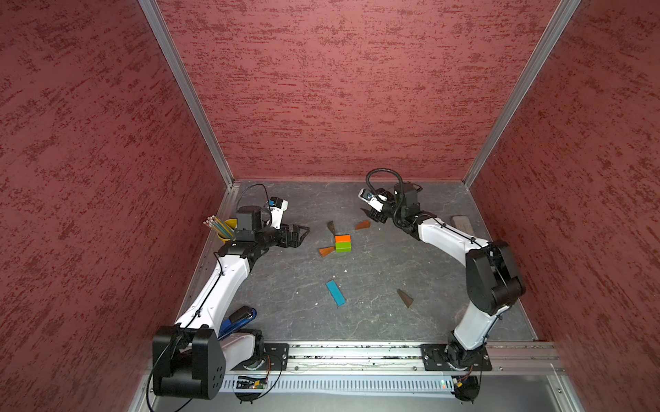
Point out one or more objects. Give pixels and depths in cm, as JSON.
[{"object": "green rectangular block", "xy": [340, 247], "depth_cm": 96.8}, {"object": "orange triangular block", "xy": [323, 252], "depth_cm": 96.0}, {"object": "bundle of pencils", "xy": [222, 227], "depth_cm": 89.2}]
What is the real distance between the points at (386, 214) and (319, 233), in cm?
33.8
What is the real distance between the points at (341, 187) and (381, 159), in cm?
22.9
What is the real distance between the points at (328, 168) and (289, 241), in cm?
55.6
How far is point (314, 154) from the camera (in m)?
1.135
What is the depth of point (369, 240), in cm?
102.5
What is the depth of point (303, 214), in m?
1.105
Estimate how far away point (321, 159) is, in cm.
115.6
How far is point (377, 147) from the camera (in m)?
1.101
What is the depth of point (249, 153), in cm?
114.0
